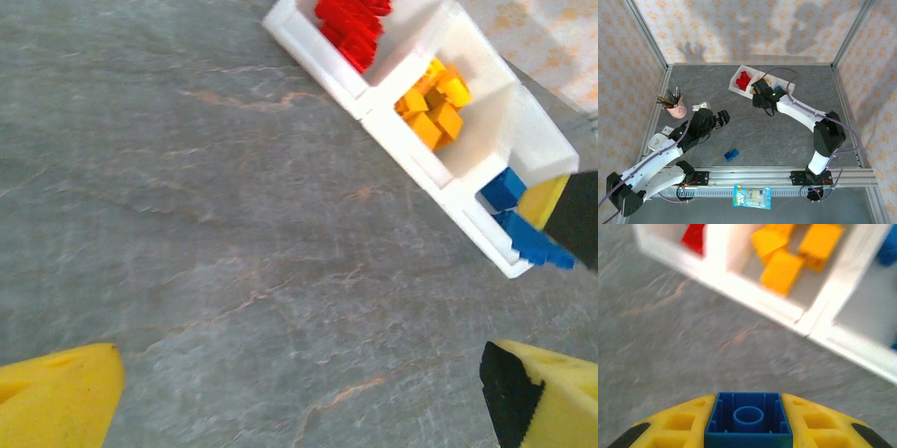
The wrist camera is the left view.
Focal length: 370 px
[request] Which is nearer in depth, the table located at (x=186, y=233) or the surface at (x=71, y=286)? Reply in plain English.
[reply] Of the table located at (x=186, y=233) and the surface at (x=71, y=286), the one in front from the camera's view is the surface at (x=71, y=286).
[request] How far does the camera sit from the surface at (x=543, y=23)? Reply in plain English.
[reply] The camera is separated from the surface at (x=543, y=23) by 22.7in.
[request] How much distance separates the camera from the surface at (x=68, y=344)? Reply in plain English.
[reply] The distance between the camera and the surface at (x=68, y=344) comes out to 8.2in.
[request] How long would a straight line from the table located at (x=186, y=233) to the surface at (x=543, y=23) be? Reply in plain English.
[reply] The distance separating the table located at (x=186, y=233) and the surface at (x=543, y=23) is roughly 25.7in.
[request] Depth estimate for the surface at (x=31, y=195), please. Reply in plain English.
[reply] The camera is separated from the surface at (x=31, y=195) by 8.6in.
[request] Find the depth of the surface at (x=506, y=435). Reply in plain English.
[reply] From the lens, the surface at (x=506, y=435) is about 3.3in away.
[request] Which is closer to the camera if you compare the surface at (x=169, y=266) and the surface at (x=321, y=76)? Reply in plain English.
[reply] Of the surface at (x=169, y=266) and the surface at (x=321, y=76), the camera is closer to the surface at (x=169, y=266).
